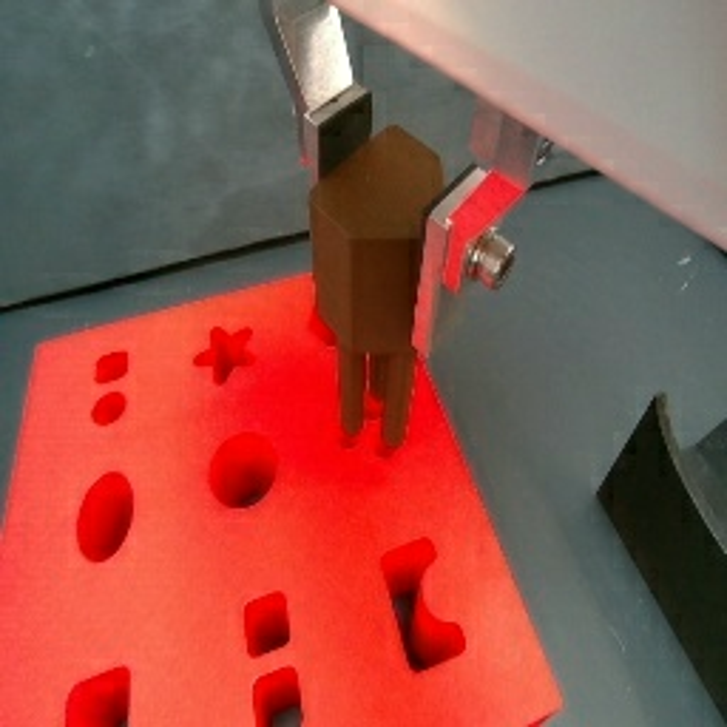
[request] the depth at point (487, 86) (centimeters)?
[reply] Its depth is about 7.2 centimeters.
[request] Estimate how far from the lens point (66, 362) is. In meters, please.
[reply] Approximately 0.268 meters.
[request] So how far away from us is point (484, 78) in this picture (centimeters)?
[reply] About 7.2 centimeters from the camera.
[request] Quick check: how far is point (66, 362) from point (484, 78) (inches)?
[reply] Roughly 11.0 inches.
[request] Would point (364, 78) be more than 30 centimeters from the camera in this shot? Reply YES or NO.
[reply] YES
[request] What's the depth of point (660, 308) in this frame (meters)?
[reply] Close to 0.366 meters.
